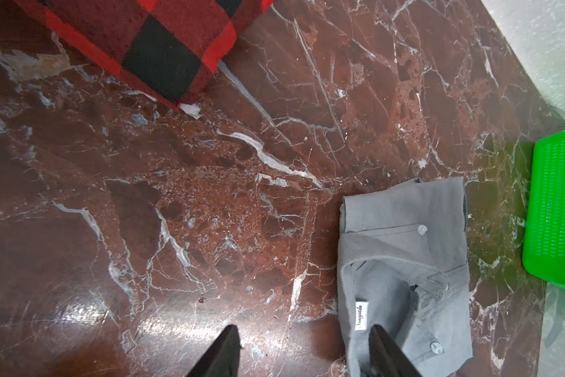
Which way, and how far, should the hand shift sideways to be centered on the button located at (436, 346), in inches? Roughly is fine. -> 6 in right
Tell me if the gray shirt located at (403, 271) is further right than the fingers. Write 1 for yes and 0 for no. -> 1
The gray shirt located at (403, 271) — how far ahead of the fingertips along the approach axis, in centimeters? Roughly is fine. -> 15 cm
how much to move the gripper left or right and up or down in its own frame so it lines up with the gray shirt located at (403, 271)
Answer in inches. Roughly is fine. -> 5 in right / 4 in down
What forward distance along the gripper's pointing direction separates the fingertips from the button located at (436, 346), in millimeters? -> 113 mm
